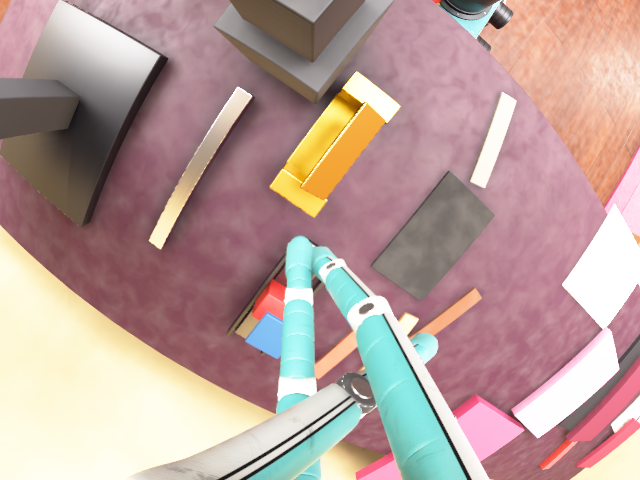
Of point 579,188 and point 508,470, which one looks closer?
point 579,188

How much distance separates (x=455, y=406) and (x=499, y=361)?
158mm

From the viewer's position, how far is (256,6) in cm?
16.9

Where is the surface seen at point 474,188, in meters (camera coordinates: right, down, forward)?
(0.252, -0.084, 0.483)

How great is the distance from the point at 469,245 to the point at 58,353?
944 millimetres

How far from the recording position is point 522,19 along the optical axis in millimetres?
997

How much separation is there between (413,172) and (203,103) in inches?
13.09

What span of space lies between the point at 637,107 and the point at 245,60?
2.109m

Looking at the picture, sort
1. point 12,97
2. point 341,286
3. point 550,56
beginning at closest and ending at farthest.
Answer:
point 341,286, point 12,97, point 550,56

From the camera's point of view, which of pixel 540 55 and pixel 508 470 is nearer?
pixel 508 470

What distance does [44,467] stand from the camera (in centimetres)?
35.4

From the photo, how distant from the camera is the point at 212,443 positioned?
2.283 ft

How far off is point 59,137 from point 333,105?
0.456m

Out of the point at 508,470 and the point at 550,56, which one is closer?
the point at 508,470

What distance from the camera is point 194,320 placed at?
1.833 ft

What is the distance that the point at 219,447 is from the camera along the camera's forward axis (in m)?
0.052

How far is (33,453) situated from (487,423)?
1049 millimetres

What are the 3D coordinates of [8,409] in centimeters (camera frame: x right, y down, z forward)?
(-64.9, 35.3, 38.1)

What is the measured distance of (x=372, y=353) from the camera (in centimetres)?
8.2

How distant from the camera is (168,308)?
549mm

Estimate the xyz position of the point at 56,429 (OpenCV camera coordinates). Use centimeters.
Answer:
(-55.9, 40.2, 44.0)

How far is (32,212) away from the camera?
1.550 ft

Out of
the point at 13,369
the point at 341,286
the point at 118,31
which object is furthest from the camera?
the point at 13,369
